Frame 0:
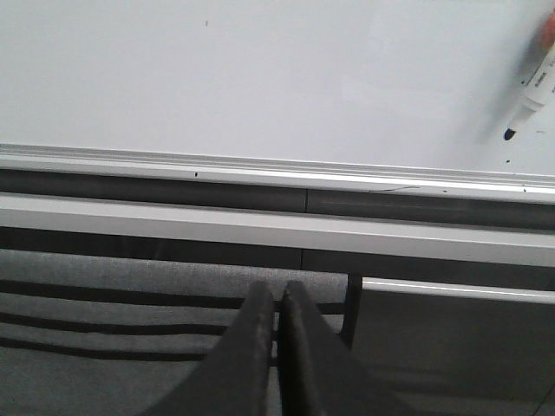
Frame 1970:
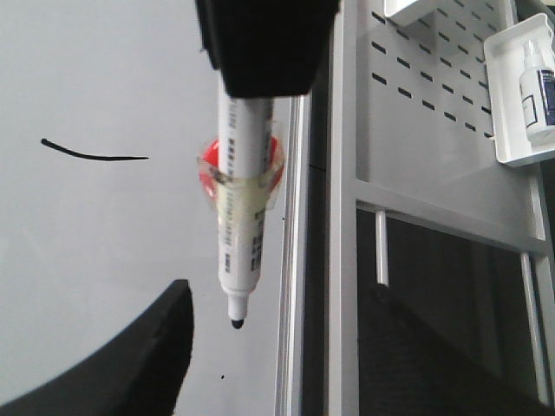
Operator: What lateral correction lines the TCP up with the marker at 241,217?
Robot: 1.0 centimetres left
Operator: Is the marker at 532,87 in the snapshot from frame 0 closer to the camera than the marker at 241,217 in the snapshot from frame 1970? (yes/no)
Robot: no
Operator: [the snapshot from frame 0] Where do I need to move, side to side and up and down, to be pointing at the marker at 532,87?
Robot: 14.2 centimetres right; 4.2 centimetres up
